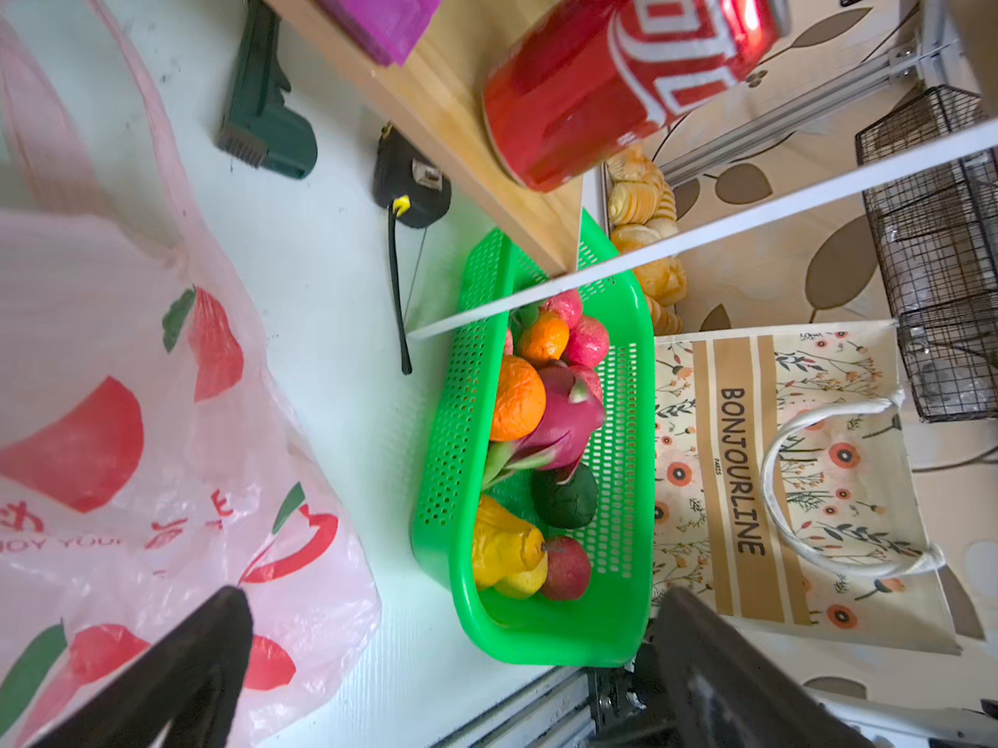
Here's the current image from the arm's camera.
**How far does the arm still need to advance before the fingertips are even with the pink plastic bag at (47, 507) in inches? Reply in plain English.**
1.8 inches along the approach axis.

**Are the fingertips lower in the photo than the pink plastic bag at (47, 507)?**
Yes.

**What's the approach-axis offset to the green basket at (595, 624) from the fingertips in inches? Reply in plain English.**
About 6.9 inches.

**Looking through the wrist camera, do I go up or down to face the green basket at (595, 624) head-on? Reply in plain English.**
It has to go down to point at the green basket at (595, 624).

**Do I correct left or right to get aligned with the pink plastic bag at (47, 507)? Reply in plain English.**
Confirmed: left.

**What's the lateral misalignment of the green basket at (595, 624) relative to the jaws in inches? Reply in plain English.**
5.0 inches right to line up with the green basket at (595, 624).

